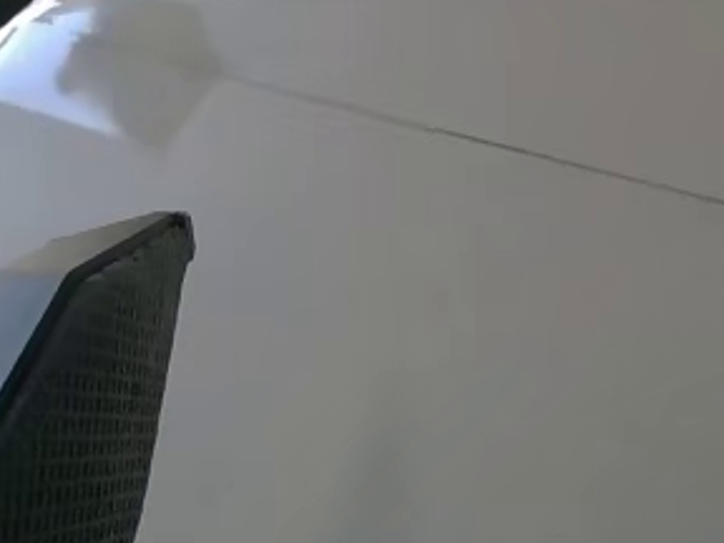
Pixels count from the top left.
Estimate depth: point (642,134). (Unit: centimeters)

It's about 27.8 centimeters away.

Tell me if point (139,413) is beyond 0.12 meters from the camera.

no

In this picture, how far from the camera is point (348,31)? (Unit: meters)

The camera is 0.323 meters from point (348,31).

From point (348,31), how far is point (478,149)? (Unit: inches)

Around 2.9 inches, point to point.

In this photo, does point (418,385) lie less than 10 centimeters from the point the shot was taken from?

no

